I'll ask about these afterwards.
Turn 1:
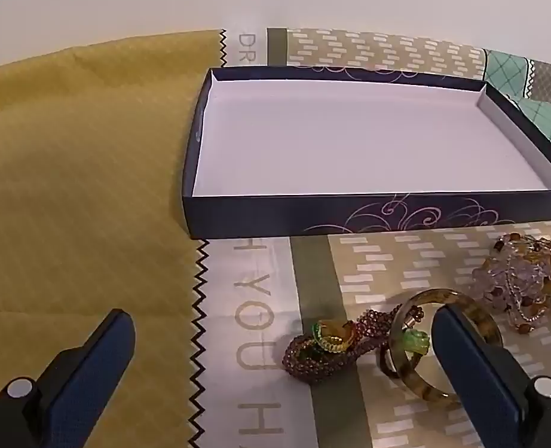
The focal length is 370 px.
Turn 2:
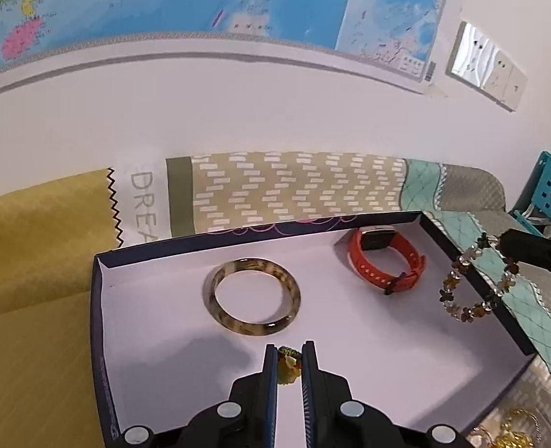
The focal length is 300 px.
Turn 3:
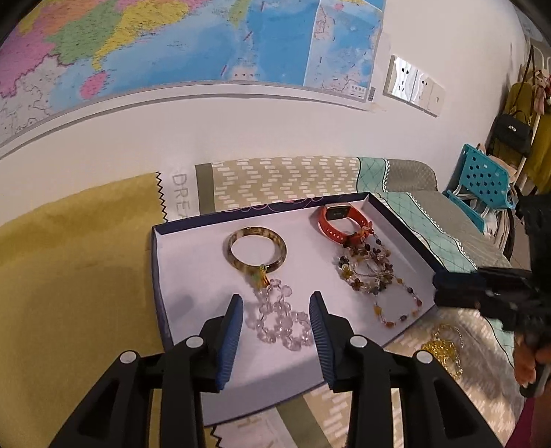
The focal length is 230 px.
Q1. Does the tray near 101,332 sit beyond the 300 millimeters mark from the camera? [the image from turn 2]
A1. No

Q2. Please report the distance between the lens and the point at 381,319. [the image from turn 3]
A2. 191 millimeters

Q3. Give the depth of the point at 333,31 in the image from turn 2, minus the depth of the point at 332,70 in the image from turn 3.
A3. -40 millimeters

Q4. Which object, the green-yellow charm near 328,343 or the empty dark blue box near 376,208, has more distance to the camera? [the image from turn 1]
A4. The empty dark blue box

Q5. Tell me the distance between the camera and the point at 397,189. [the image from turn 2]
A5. 375 millimeters

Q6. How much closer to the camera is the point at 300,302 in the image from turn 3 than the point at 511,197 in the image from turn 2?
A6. 448 millimeters

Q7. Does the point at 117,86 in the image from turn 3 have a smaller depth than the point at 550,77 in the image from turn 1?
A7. Yes

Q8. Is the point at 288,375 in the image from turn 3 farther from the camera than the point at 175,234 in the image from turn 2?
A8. No

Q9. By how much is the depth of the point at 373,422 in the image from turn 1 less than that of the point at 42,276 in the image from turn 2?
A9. 44 millimeters

